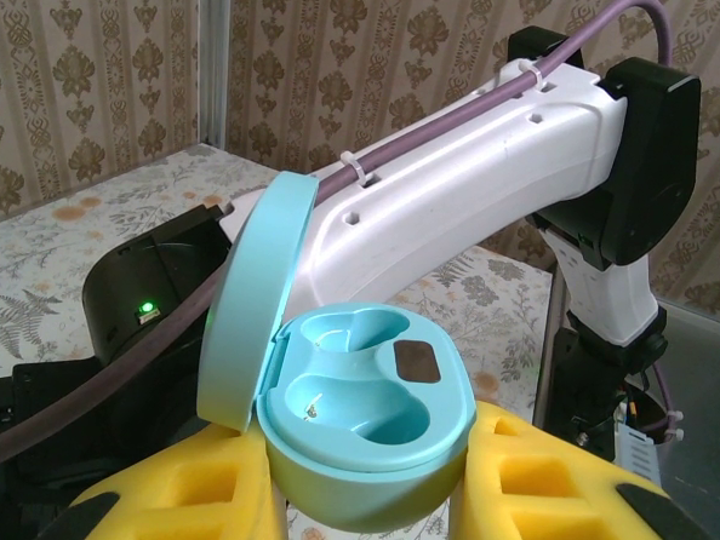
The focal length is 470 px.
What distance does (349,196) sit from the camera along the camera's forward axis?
0.596ft

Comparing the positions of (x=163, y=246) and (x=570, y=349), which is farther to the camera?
(x=570, y=349)

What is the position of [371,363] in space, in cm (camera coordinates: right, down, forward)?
(0.2, 1.8, 9.3)

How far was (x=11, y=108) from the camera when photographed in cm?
61.0

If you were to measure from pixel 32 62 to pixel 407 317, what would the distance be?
727 millimetres

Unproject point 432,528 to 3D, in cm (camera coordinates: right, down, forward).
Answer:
(6.0, 21.7, 39.7)

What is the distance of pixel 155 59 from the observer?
79.6 cm

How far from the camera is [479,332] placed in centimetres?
61.9

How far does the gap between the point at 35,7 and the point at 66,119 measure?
14.9 centimetres

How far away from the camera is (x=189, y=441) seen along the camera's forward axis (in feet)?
0.249

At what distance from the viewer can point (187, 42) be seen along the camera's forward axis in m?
0.848

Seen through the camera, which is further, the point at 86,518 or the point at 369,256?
the point at 369,256

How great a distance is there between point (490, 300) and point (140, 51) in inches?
27.00

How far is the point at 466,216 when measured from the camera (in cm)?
20.3

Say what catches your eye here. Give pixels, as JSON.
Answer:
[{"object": "teal charging case", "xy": [358, 425]}]

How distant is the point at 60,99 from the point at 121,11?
167 mm

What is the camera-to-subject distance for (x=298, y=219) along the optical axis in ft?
0.242

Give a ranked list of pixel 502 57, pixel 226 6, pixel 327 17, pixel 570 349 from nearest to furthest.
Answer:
1. pixel 570 349
2. pixel 502 57
3. pixel 327 17
4. pixel 226 6
